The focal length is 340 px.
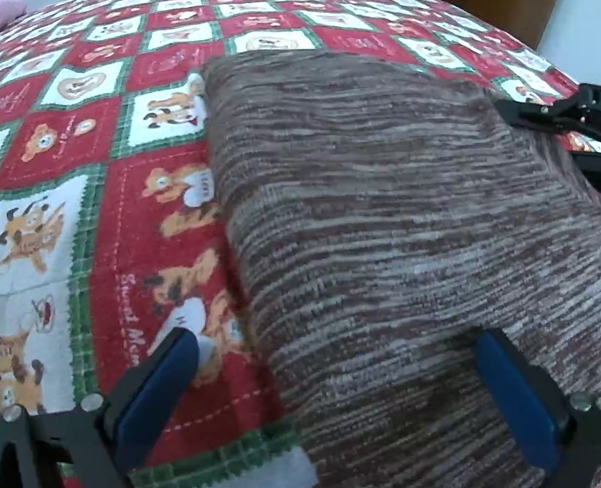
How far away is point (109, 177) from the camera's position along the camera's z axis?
16.3 centimetres

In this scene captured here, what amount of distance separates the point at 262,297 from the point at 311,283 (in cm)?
1.7

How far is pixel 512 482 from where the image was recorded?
2.84 inches

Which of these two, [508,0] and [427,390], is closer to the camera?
[427,390]

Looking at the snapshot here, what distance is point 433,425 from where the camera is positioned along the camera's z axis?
0.281ft

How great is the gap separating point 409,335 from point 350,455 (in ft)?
0.138

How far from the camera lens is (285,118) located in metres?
0.153

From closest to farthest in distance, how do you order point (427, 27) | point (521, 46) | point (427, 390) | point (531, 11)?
1. point (427, 390)
2. point (427, 27)
3. point (521, 46)
4. point (531, 11)

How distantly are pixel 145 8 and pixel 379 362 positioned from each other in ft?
2.010

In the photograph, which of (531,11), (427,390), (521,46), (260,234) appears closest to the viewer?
(427,390)

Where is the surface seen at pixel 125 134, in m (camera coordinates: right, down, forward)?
(-0.116, -0.070, 0.189)

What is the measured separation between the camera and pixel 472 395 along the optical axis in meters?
0.090

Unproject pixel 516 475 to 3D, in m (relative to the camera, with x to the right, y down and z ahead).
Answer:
(0.069, 0.079, 0.074)

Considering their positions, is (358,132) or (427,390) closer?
(427,390)

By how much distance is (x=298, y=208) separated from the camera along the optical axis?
0.120 meters

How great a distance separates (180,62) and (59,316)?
0.252 m

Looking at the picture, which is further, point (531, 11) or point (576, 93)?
point (531, 11)

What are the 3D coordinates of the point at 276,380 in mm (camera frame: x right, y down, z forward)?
(-8, 43, 99)

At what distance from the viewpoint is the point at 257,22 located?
13.50 inches

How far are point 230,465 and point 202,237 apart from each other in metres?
0.094

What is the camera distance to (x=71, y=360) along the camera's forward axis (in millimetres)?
101

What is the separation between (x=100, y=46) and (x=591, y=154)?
512mm

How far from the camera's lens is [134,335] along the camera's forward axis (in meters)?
0.112
